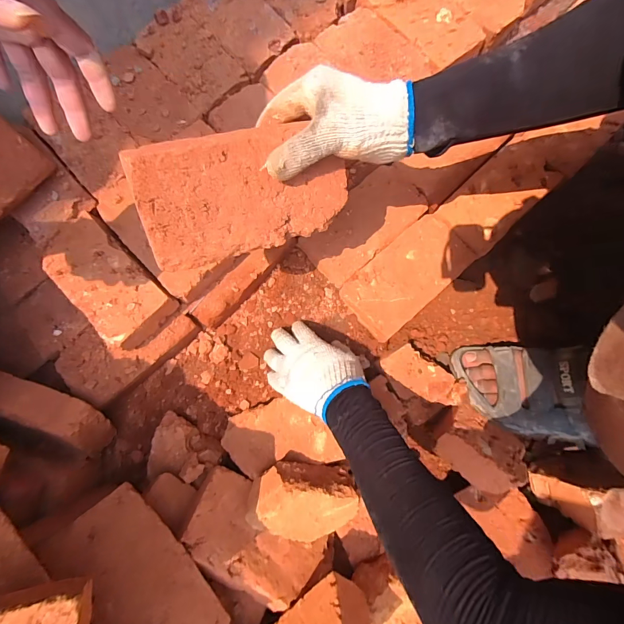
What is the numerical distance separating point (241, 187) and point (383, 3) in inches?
20.51

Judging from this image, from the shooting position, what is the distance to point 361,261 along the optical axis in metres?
0.550

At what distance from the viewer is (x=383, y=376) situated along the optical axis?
51.3 centimetres

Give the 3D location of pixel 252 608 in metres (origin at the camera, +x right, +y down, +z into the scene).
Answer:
(-0.079, 0.393, 0.468)

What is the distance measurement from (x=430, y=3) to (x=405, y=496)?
74.0 centimetres

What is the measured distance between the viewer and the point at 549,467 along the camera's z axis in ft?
1.577

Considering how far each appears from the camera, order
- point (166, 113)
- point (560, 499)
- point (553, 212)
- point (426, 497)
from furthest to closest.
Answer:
point (553, 212) > point (166, 113) > point (560, 499) > point (426, 497)

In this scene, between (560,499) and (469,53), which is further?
(469,53)

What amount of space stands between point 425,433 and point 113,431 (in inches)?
18.96

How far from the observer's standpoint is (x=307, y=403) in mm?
457

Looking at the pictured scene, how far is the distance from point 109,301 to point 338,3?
2.035 feet

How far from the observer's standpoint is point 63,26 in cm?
25.9

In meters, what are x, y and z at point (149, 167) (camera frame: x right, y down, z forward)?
(-0.131, -0.117, 0.287)

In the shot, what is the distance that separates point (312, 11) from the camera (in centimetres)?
59.9

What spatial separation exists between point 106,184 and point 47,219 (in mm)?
103

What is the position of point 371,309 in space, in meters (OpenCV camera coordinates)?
(0.088, -0.004, 0.521)

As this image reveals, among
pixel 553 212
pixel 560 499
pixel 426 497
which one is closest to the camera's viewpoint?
pixel 426 497

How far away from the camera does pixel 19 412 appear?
0.473 metres

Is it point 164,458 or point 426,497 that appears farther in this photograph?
point 164,458

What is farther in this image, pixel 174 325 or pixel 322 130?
pixel 174 325

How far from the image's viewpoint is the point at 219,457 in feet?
1.682

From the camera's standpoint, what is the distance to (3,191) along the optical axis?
0.493 m

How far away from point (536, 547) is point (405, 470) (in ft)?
0.882
